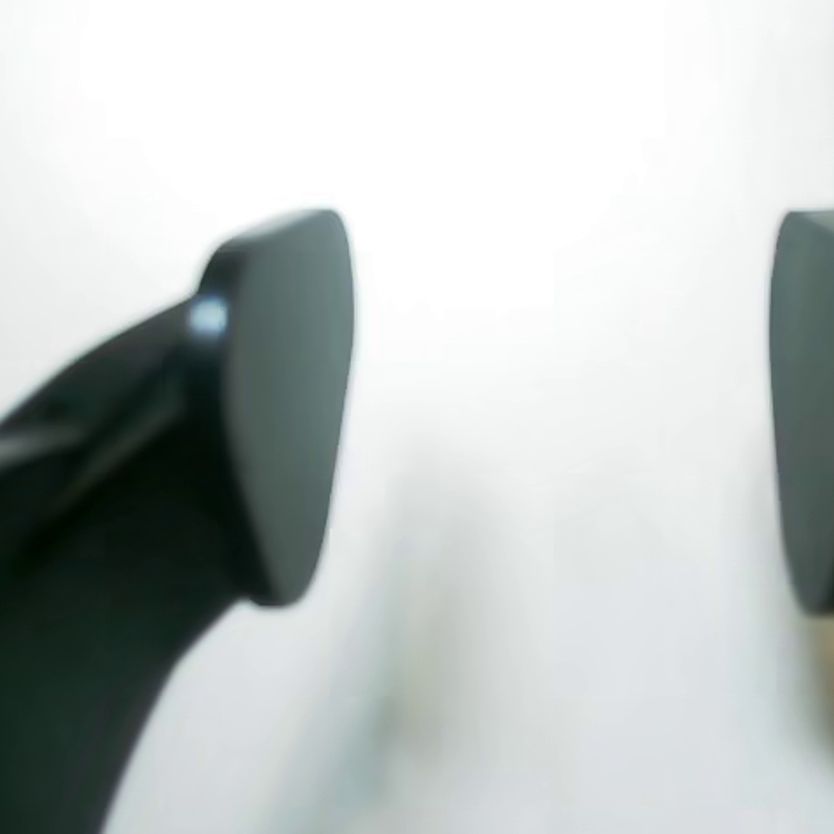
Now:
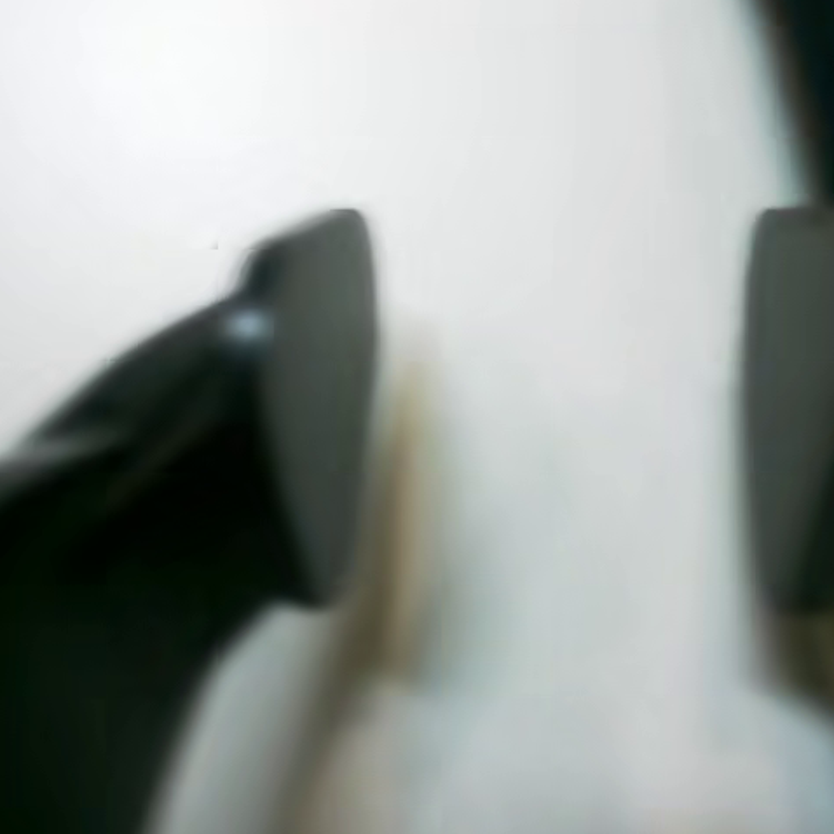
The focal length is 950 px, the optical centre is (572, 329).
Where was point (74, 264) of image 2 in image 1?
[681, 147]
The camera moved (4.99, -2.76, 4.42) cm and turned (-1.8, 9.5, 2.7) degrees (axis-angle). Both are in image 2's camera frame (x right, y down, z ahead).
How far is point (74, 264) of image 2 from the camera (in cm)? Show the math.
Same point in image 1: (681, 147)
Lens distortion: small
With the camera's turn undone = (681, 147) rotated by (1.8, -9.5, -2.7) degrees = (514, 115)
Parallax in x = 514 − 74 = 440 px
Pixels from centre = 514 − 572 = -58 px
Depth = (focal length × move right − pixels from centre × move ahead) / parallax = (950 × 4.99 − (-58) × 4.42) / 440 = (4740.5 − (-256.36)) / 440 = 4996.86 / 440 = 11.4 cm
